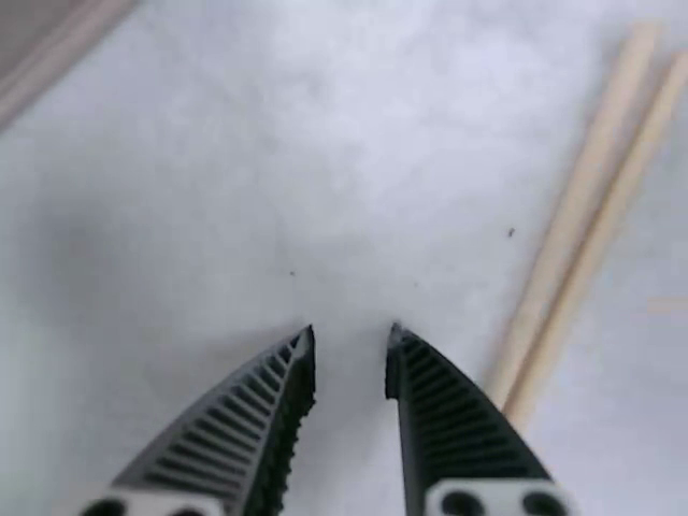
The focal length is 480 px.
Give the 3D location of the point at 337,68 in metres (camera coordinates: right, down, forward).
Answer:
(-0.002, -0.042, 0.107)

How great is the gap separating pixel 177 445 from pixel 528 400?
0.294 feet

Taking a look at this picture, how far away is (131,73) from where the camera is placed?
0.110 metres

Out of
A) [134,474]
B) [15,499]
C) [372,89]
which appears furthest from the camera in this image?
[15,499]

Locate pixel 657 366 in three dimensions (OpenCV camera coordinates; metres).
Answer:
(0.079, 0.027, 0.124)

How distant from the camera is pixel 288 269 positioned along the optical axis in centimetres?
12.3

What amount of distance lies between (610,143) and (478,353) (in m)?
0.059

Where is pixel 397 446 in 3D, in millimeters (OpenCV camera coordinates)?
(15, 53, 139)

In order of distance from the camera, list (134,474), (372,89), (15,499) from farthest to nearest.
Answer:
(15,499), (372,89), (134,474)

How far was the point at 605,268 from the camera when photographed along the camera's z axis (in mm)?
117

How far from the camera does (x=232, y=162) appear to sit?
0.378 ft

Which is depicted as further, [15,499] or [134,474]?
[15,499]

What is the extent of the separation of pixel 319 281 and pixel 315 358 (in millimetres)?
22

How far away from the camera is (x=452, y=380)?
0.103m

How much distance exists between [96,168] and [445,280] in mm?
90

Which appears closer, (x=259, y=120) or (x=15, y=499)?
(x=259, y=120)

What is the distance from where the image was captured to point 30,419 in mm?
146

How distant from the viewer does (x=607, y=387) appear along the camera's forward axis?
0.127 m

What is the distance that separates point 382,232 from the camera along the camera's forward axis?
0.388 ft

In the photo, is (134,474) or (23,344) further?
(23,344)

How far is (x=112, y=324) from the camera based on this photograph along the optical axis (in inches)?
5.21

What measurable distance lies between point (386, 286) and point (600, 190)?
0.177 feet
